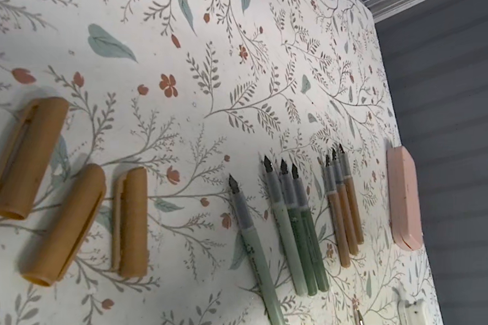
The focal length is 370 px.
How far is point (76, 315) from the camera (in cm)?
17.6
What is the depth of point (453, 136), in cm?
75.7
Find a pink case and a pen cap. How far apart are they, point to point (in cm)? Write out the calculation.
Pink case: pixel (405, 216), depth ≈ 58.5 cm
Pen cap: pixel (19, 172), depth ≈ 16.0 cm
Gap in the image plane ≈ 32.1 cm
Depth gap = 58.5 - 16.0 = 42.5 cm
Distance = √(gap in the image plane² + depth gap²) = √(32.1² + 42.5²) = 53.3 cm
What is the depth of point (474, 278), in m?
0.745
